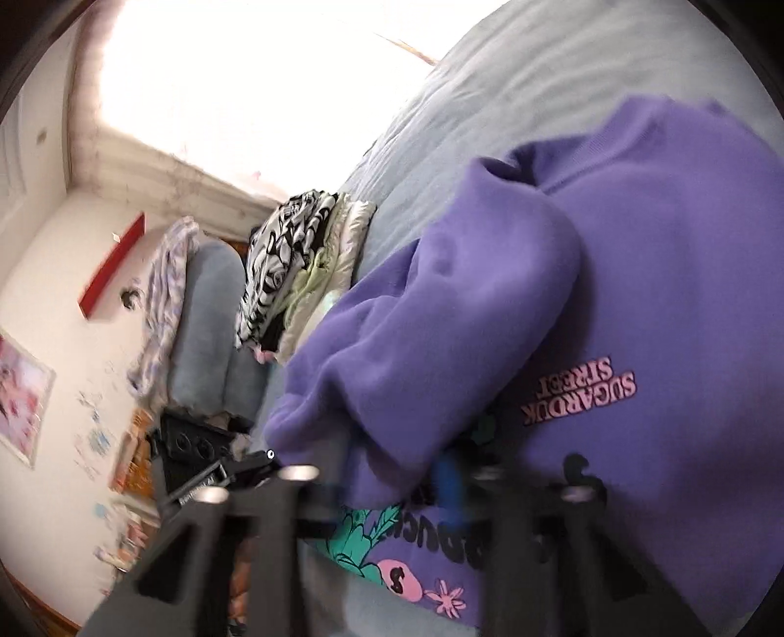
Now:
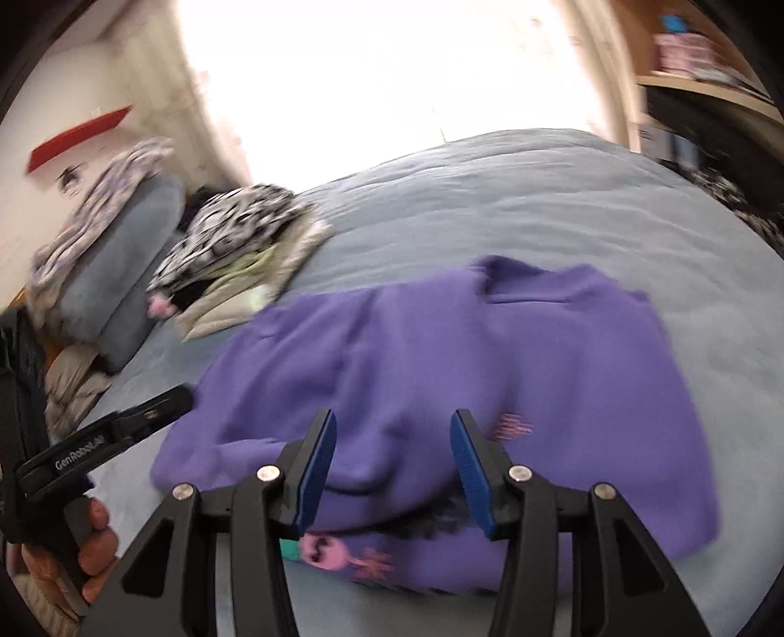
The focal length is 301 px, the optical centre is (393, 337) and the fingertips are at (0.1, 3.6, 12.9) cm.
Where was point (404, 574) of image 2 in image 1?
[476, 612]
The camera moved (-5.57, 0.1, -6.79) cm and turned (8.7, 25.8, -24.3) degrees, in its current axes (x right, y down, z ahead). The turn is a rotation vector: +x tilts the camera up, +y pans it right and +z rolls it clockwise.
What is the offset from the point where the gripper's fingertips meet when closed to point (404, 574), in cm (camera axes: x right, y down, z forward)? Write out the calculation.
Match in image 1: (476, 612)
Lens distortion: too large to triangulate
Depth by eye ≈ 12.9 cm
Right of the camera ≈ 0.6 cm
Down from the camera ≈ 13.1 cm
From the fingertips = (right, down, depth) - fingertips = (0.6, 13.1, 12.9) - (0.1, 3.6, 12.9) = (0.5, 9.5, 0.0) cm
Would closing now pinch that exact spot? no
